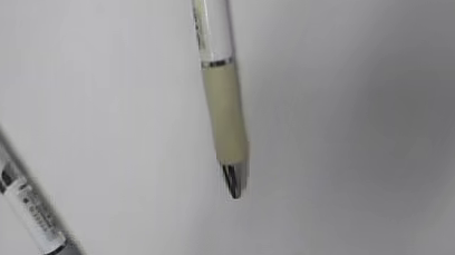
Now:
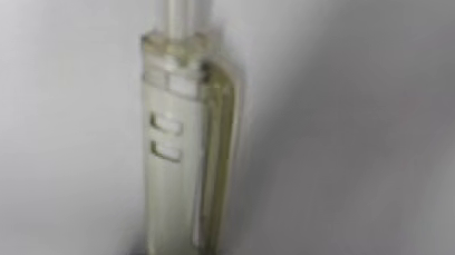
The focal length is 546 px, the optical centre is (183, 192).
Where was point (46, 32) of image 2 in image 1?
out of view
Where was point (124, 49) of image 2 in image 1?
out of view
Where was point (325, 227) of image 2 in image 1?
out of view
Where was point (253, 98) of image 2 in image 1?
out of view
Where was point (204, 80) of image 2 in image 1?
out of view
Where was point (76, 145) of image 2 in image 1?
out of view
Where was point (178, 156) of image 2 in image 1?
out of view
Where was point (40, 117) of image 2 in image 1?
out of view
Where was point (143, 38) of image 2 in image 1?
out of view
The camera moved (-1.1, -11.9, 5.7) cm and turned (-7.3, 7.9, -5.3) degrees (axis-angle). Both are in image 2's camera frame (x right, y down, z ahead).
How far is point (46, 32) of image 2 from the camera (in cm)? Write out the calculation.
Match in image 1: out of view, so can't triangulate
Depth: about 8.9 cm
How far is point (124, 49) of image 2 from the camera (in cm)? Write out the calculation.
Match in image 1: out of view, so can't triangulate
Depth: about 9.0 cm
